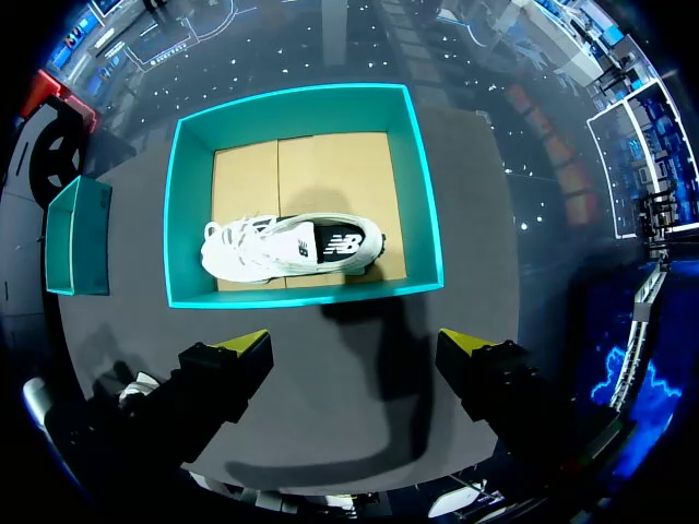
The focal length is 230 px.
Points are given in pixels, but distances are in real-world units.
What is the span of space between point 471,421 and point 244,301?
0.568m

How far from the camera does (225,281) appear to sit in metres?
0.378

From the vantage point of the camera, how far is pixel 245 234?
12.14 inches

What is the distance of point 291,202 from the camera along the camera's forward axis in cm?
39.4

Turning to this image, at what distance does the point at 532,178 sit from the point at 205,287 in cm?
77.3

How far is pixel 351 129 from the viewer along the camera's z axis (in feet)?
1.292

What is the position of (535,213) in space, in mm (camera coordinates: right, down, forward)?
(451, -96, 443)

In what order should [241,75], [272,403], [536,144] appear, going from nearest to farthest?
[272,403]
[241,75]
[536,144]

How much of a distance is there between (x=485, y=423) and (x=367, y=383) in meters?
0.366

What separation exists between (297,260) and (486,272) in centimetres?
36.8

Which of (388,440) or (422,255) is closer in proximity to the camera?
(422,255)

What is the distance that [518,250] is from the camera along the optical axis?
1.418 feet

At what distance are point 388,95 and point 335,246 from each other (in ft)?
0.828

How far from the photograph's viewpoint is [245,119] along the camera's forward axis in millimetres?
310

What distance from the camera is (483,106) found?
17.65 inches

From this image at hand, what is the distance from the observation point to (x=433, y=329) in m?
0.405

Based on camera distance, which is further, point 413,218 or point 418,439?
point 418,439

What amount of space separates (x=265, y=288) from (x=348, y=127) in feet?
1.075

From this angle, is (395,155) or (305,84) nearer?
(395,155)

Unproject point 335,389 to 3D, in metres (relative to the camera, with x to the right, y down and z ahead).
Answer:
(-0.036, 0.261, 0.385)

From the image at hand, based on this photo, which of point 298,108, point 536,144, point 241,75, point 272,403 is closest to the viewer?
point 298,108

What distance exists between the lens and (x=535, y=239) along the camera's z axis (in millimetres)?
439

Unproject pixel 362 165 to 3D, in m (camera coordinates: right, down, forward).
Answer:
(0.013, -0.159, 0.405)
